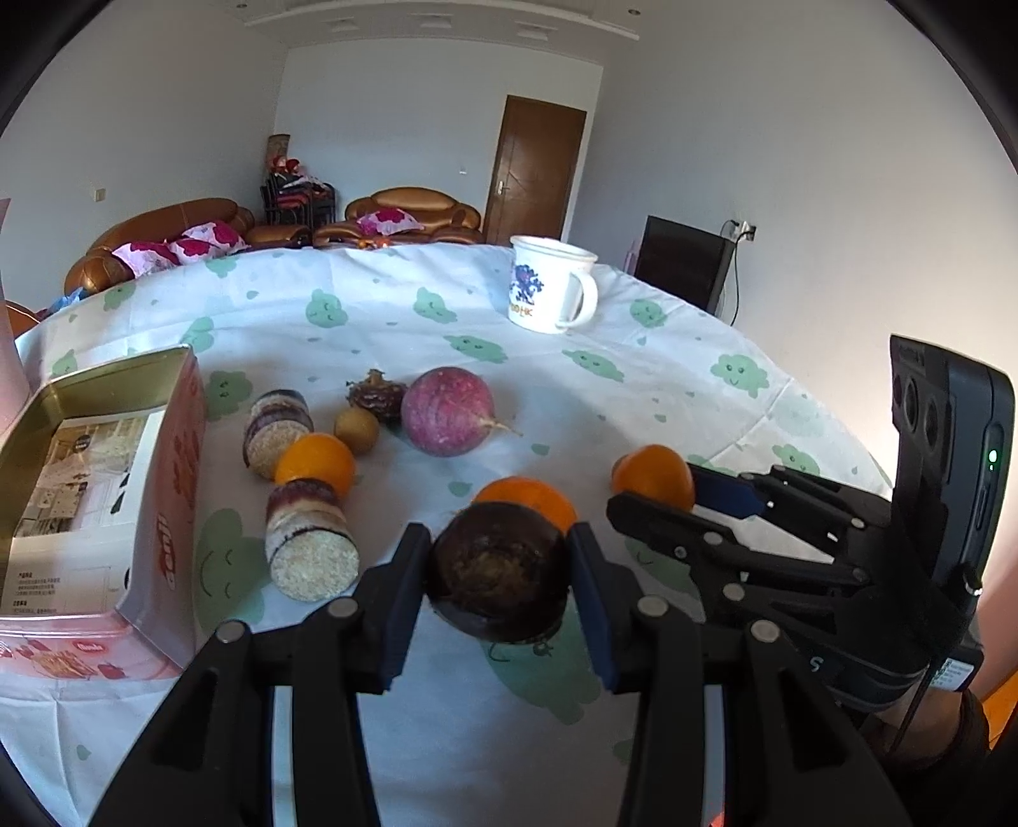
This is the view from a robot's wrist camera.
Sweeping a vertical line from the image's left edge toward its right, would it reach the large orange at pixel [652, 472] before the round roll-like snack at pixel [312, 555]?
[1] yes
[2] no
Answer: [2]
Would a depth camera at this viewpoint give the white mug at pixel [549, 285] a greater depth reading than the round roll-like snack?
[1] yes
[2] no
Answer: [1]
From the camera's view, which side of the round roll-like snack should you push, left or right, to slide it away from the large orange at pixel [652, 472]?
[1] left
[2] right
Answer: [2]
